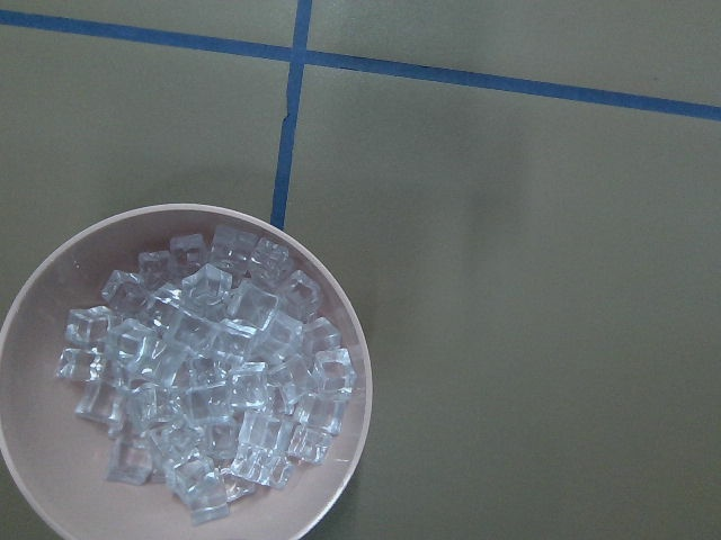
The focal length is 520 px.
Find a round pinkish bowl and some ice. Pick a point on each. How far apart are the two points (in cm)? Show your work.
Round pinkish bowl: at (56, 450), depth ~ 30.9 cm
Ice: at (231, 248), depth ~ 31.5 cm
Difference in the image plane ~ 15.8 cm
Depth difference = 31.5 - 30.9 = 0.6 cm
Total distance = sqrt(difference in the image plane**2 + depth difference**2) = sqrt(15.8**2 + 0.6**2) = 15.8 cm
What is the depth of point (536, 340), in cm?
38.6
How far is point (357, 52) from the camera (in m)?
0.378
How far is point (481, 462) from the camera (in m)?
0.385
